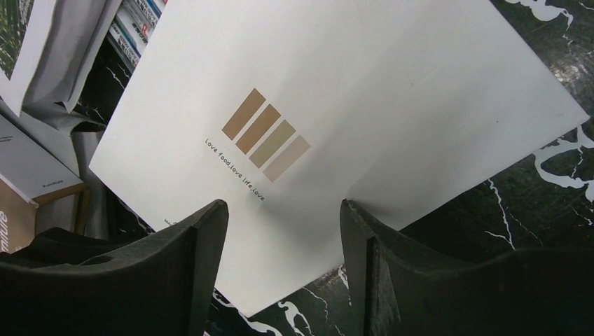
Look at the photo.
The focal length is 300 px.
What is the current distance between the fingertips and the white book at (372, 103) (centimeters)? No need to be exact. Write numbers in words.
Six centimetres.
